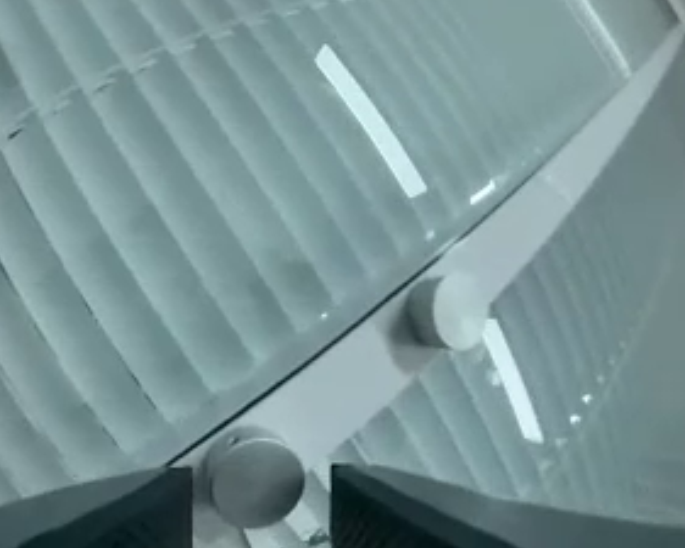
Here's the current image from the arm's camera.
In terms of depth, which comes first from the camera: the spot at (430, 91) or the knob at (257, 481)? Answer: knob at (257, 481)
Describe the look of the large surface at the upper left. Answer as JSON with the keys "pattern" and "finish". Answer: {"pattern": "parallel slats or ridges", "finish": "shiny"}
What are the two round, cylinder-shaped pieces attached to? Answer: A pale, smooth strip
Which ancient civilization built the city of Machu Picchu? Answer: Machu Picchu was built by the Inca, though in the 15th century rather than in ancient times.
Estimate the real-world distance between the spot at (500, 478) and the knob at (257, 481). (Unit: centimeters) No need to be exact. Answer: 19
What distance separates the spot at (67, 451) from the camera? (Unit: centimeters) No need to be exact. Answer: 10
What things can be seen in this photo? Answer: There are two round knobs on a pale strip, shiny surfaces with a slatted look, bright reflections of light, and dark gripper fingers at the bottom edge.
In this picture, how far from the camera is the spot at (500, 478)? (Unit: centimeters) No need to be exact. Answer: 21
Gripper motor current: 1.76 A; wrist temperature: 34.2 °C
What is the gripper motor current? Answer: The gripper motor current is 1.76 A.
